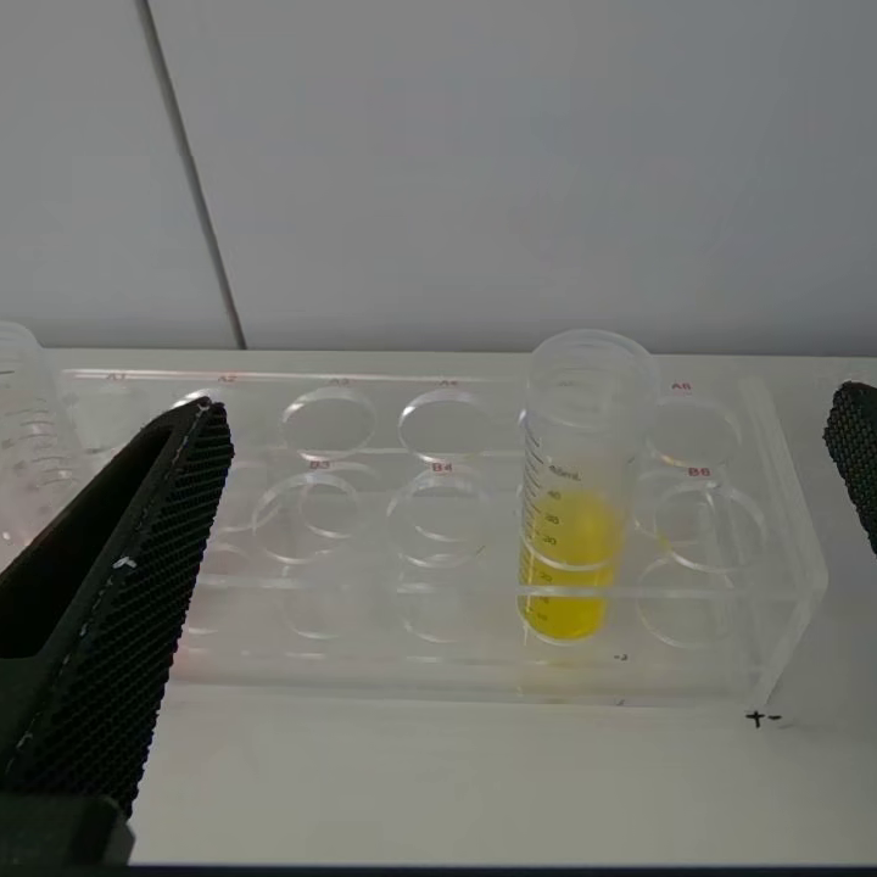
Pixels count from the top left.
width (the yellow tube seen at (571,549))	2.6 centimetres.
